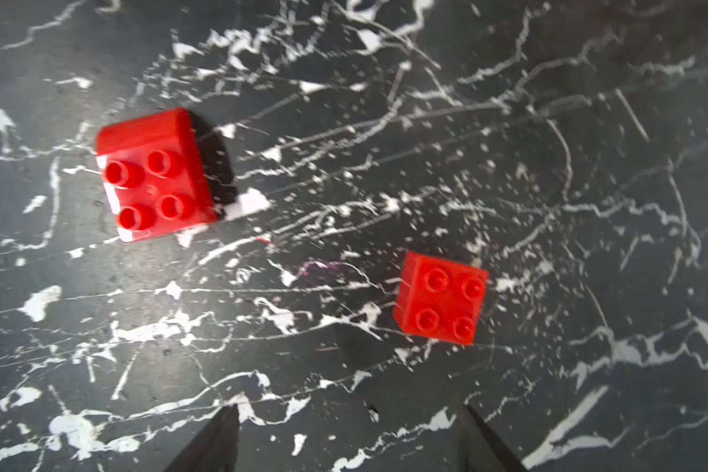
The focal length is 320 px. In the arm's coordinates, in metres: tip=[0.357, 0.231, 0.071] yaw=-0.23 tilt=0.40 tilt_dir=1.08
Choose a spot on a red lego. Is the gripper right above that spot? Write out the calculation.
Red lego: at (149, 158)
Spot straight below the gripper: (337, 343)
Gap right in the image ≈ -0.072 m
Gap up in the image ≈ 0.078 m
Image right, in the arm's axes = (cos(yaw), sin(yaw)) = (cos(-0.23), sin(-0.23)) = (0.974, -0.228)
Image up, in the arm's axes = (-sin(yaw), cos(yaw)) = (0.228, 0.974)
Move = gap right * image right + gap up * image up = -0.072 * (0.974, -0.228) + 0.078 * (0.228, 0.974) = (-0.052, 0.092) m
New position = tip + move = (0.357, 0.231) + (-0.052, 0.092) = (0.305, 0.323) m
Distance to move = sqrt((-0.052)^2 + 0.092^2) = 0.106 m
Lined up (within 0.02 m)? 0.106 >= 0.02, so no
